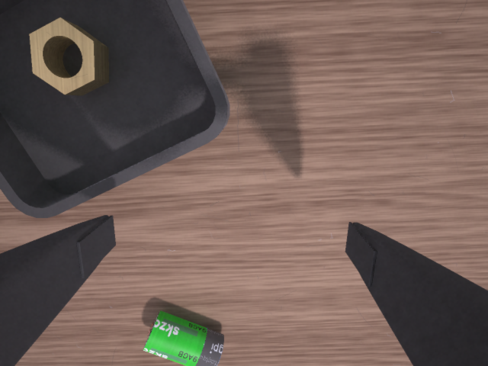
1. what is distance between the tray at (x=109, y=116) and the battery at (x=183, y=342)
about 153 mm
2. quick q: the tray at (x=109, y=116) under 70 mm from the cam? Yes or no?
no
3. The nut at (x=52, y=53) and pixel (x=364, y=354): which is further from the camera?
pixel (x=364, y=354)
4. Tell me the distance between the camera and the battery at (x=183, y=342).
about 190 mm
5. Can you tell how far pixel (x=444, y=194) is from the camera?
about 187 mm
